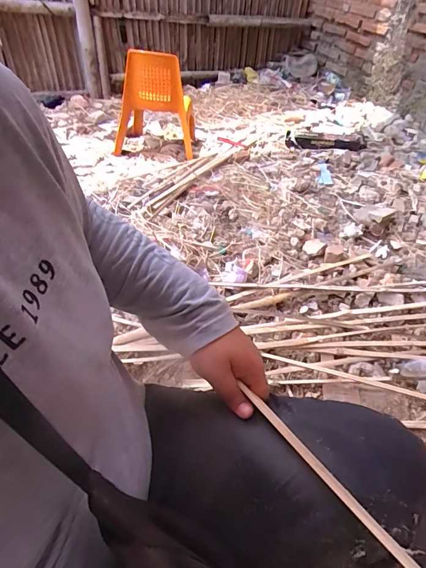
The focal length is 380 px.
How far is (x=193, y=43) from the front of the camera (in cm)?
227.8

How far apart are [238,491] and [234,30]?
8.596 ft

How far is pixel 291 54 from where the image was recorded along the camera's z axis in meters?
2.518

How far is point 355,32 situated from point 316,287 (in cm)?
191.5

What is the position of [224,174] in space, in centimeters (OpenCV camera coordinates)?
(4.5, -43.6, 150.8)

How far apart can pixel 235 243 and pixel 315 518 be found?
936mm

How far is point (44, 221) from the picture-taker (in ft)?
0.879

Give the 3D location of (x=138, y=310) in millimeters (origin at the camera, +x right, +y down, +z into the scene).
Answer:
(-92, 32, 465)

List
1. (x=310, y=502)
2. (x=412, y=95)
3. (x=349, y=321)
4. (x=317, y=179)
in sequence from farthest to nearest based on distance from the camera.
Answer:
(x=412, y=95), (x=317, y=179), (x=349, y=321), (x=310, y=502)

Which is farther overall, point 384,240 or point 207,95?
point 207,95

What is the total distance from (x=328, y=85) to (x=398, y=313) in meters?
1.802

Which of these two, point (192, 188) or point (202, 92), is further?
point (202, 92)

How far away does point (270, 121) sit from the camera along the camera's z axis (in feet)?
6.609

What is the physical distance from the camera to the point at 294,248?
4.050 ft

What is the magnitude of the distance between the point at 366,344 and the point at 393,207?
0.750m

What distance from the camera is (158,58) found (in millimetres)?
1422

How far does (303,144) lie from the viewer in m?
1.836

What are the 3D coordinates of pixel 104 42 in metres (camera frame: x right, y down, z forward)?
(-0.577, -1.282, 2.019)

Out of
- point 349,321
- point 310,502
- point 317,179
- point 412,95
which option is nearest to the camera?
point 310,502

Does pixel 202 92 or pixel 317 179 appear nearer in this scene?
pixel 317 179

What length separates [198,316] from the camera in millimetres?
419

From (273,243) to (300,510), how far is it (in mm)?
951

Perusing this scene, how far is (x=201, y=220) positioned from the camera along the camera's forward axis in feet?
4.173
